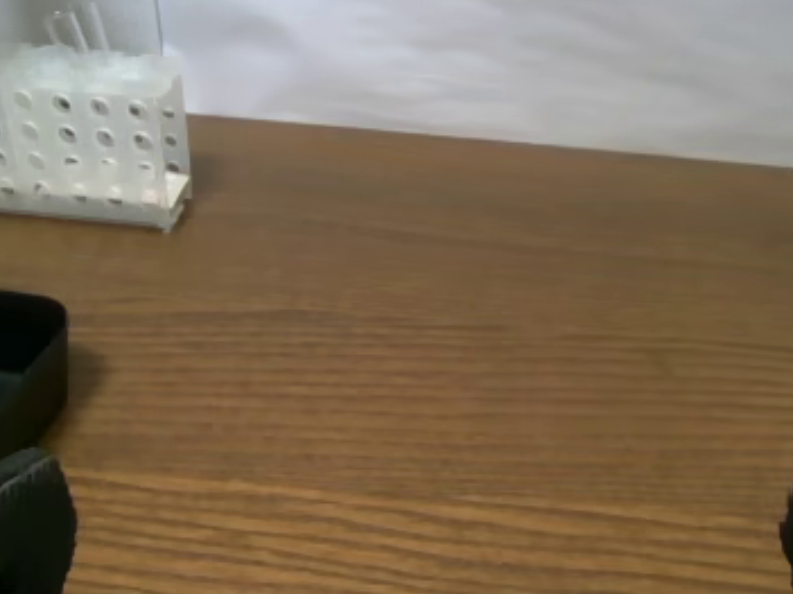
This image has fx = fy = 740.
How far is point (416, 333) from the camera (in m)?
0.402
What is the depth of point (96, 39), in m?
0.591
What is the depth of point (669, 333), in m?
0.423
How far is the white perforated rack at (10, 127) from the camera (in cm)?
45.2
